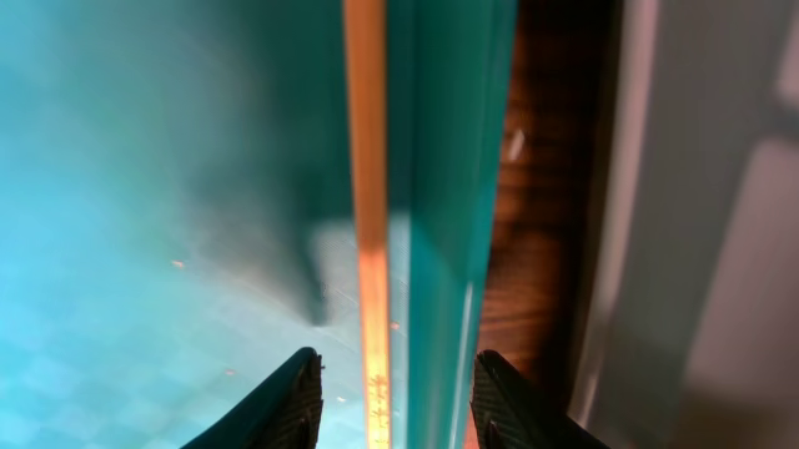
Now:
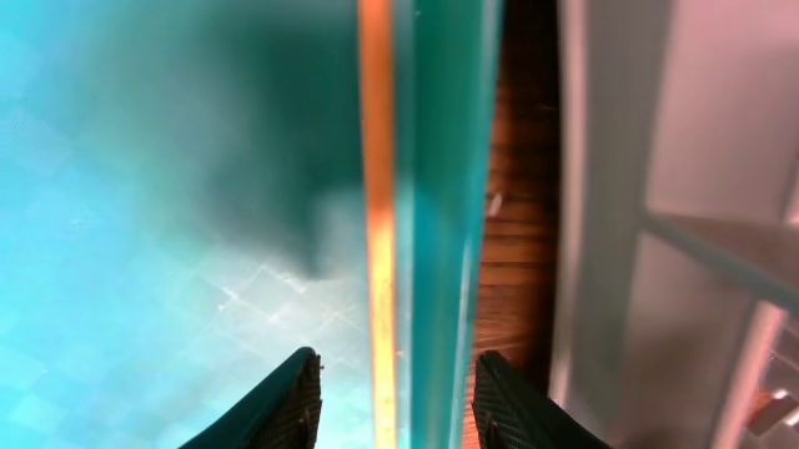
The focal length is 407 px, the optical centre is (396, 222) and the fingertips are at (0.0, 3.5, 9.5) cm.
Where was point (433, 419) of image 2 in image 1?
[433, 421]
